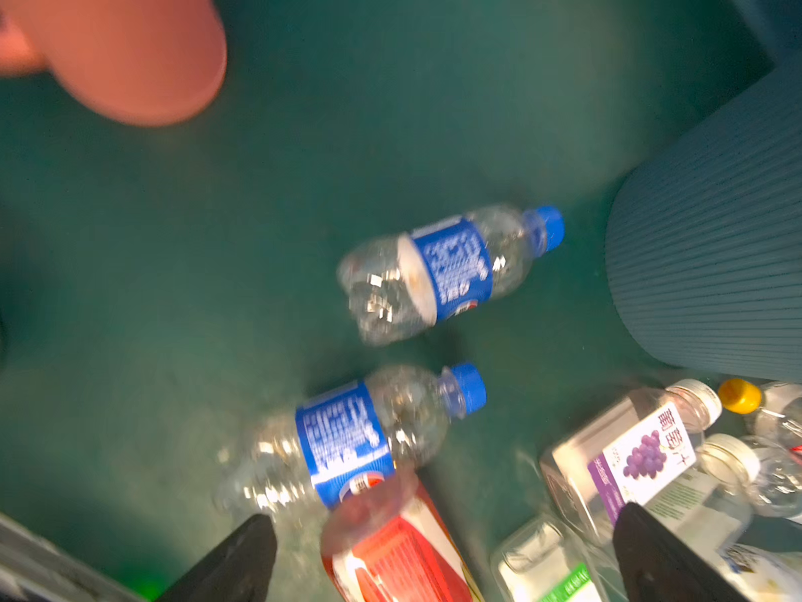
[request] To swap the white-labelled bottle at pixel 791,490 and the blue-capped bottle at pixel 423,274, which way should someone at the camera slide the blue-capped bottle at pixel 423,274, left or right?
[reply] right
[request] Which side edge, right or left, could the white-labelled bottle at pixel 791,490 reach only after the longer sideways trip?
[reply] left
